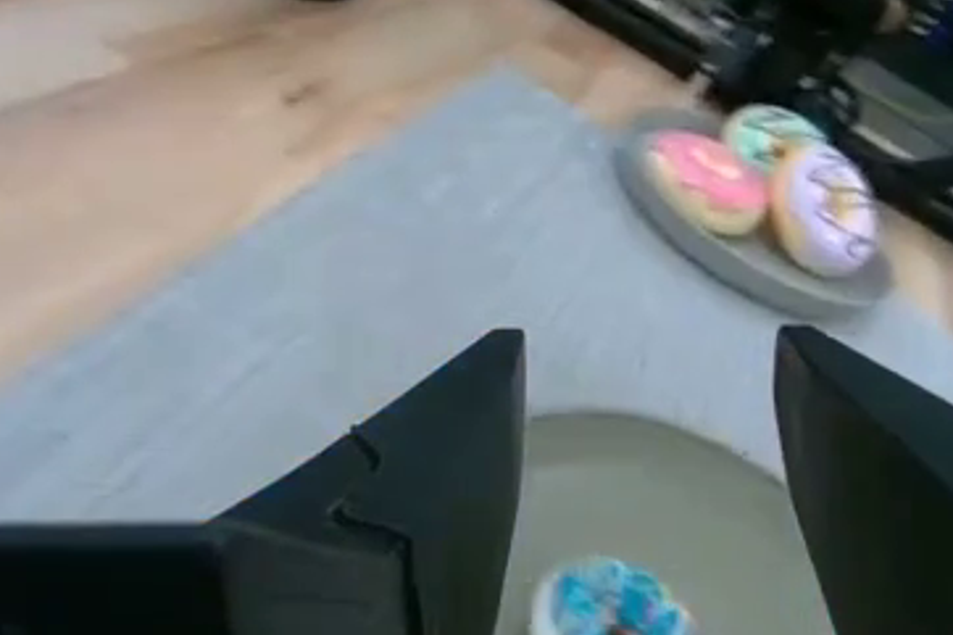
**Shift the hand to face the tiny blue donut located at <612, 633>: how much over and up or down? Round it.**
Left: 0 centimetres / down: 14 centimetres

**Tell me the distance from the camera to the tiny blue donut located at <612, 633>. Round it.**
24 centimetres

